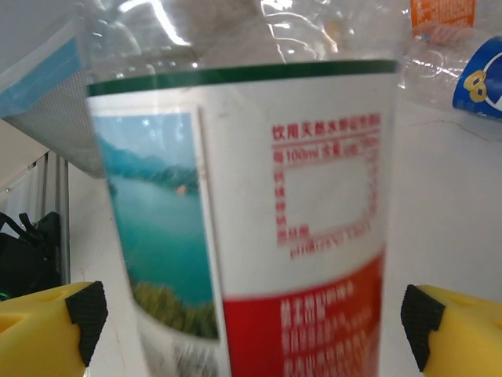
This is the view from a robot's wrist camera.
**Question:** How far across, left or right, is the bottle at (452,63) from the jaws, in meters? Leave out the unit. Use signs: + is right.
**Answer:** +0.153

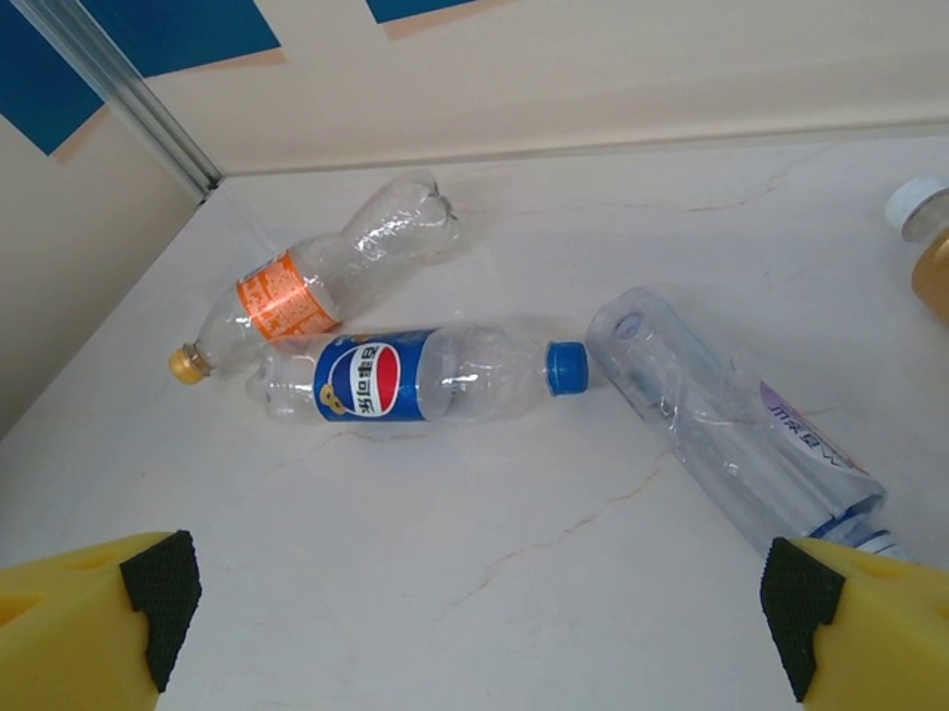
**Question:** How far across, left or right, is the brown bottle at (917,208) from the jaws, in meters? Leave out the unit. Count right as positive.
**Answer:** +0.223

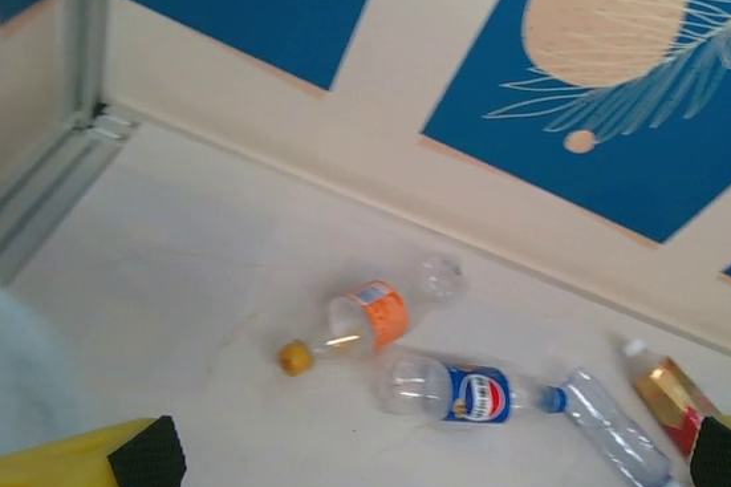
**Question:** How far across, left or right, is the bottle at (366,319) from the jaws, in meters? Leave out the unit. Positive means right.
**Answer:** -0.063

